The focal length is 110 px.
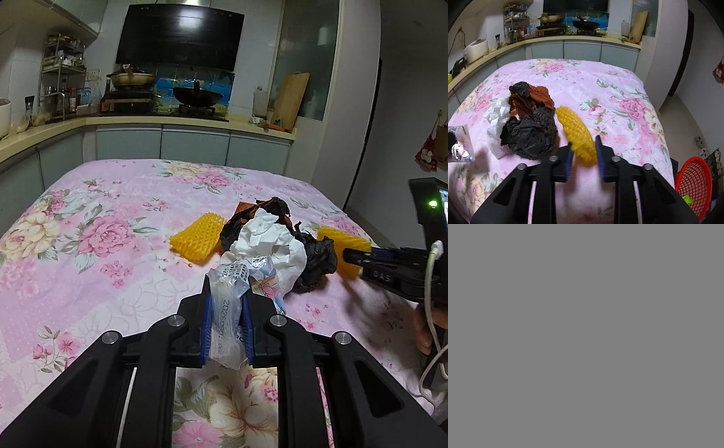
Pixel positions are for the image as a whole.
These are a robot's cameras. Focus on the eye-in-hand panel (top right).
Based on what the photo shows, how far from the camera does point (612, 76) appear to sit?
1.057 ft

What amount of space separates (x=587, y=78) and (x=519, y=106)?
0.665ft

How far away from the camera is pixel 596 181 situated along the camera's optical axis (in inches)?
4.34

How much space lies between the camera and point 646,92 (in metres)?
0.836

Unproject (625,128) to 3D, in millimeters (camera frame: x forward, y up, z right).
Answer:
(168, -25, 68)

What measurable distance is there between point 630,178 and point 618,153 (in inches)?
3.38

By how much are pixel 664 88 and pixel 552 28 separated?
1.258 m

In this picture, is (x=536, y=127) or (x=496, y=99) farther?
(x=496, y=99)

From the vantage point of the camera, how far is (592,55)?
0.907 m

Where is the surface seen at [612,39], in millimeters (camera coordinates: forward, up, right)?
(786, 673, 253)

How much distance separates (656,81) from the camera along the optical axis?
741 millimetres

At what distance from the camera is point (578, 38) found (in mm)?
808

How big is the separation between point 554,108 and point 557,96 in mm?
40

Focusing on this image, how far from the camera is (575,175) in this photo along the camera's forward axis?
0.117m

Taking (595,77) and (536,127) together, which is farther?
(595,77)

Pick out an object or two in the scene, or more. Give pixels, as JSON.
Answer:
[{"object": "red mesh basket", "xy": [694, 184]}, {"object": "yellow foam net", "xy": [577, 136]}]

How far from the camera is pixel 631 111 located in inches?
7.90
